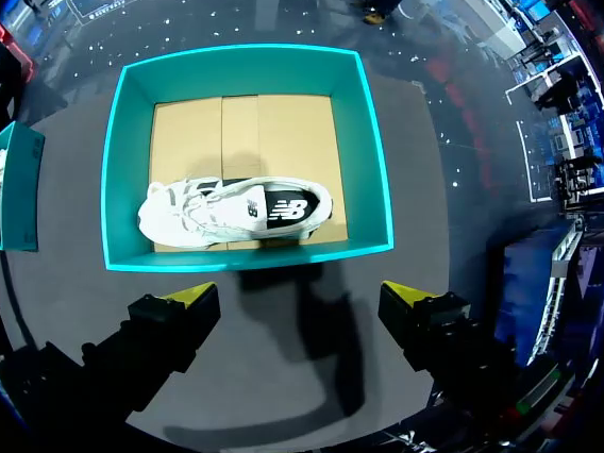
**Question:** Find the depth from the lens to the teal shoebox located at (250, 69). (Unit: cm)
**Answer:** 31

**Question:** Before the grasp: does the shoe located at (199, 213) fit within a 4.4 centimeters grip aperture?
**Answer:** no

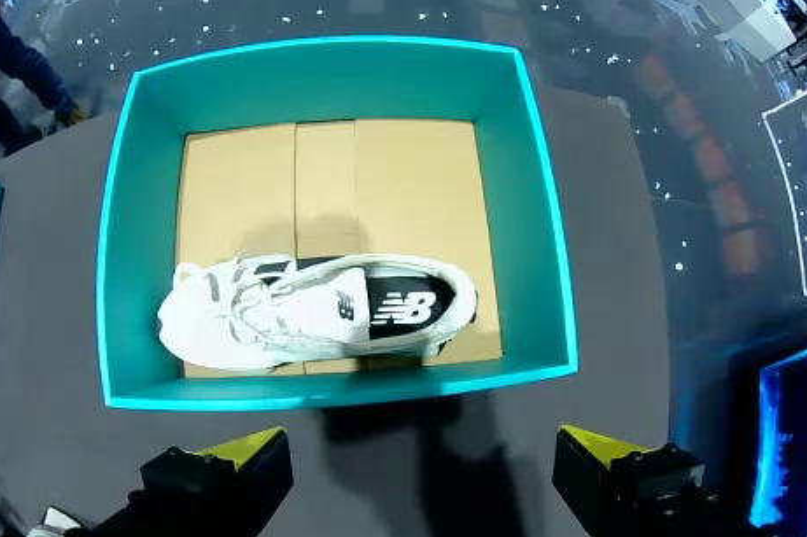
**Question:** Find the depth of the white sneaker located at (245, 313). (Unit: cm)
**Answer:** 27

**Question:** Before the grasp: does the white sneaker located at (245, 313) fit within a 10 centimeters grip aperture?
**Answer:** yes

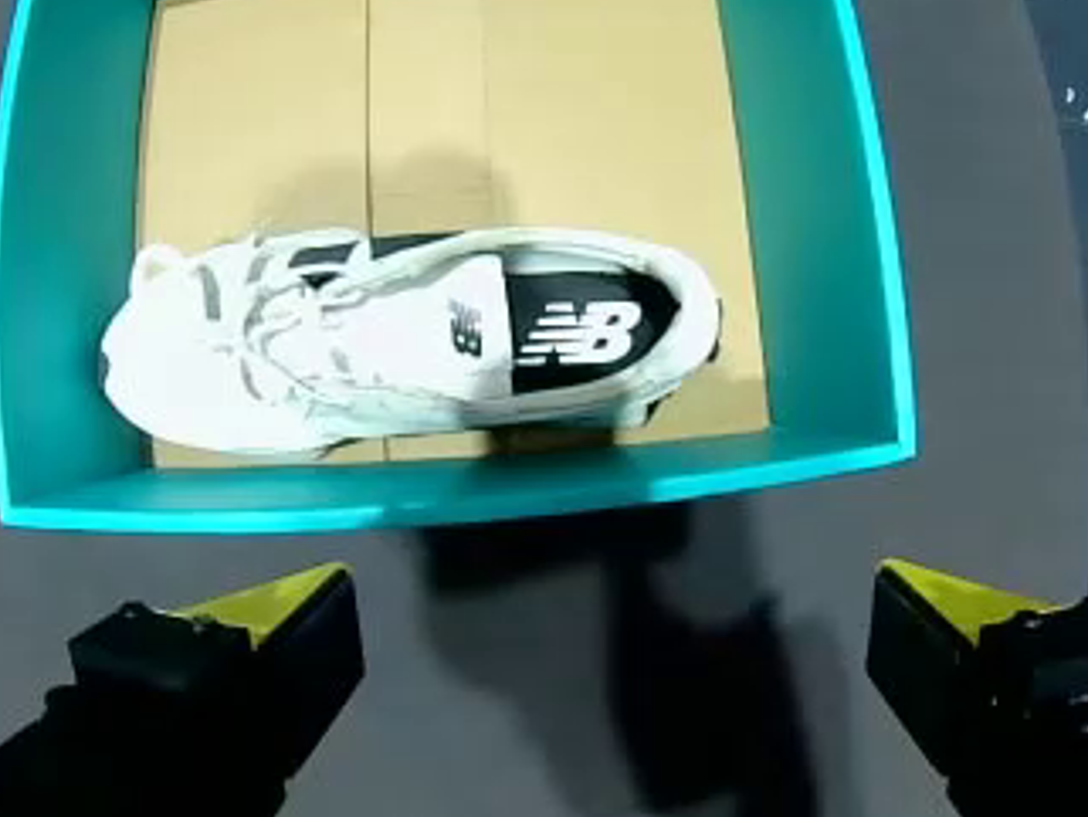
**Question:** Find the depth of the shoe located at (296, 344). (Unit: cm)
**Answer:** 27

